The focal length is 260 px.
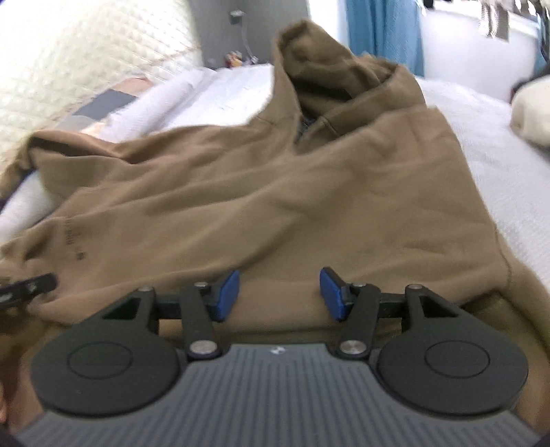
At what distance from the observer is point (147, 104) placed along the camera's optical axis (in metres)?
0.585

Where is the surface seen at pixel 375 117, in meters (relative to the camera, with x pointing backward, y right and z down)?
(-0.319, 0.135, -0.142)

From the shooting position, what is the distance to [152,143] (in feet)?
1.287

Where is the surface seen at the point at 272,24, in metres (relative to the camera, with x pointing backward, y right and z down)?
(-1.210, -0.042, -1.173)

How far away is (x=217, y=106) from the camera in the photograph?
63.6 centimetres

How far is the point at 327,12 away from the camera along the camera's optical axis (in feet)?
4.118

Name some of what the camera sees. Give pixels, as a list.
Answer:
- brown hoodie [275,206]

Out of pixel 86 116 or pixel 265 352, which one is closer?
pixel 265 352

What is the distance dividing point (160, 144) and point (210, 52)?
114.2cm

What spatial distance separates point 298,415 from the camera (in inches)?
1.50

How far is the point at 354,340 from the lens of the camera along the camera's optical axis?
61 mm

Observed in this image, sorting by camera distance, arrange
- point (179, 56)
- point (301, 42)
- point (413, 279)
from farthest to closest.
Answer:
point (179, 56) → point (301, 42) → point (413, 279)

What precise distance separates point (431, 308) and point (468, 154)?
0.348 m

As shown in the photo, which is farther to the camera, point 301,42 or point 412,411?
point 301,42

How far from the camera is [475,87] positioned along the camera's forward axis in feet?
4.614

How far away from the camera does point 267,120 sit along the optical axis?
383 mm

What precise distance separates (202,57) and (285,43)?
1033 mm

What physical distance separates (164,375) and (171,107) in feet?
2.494
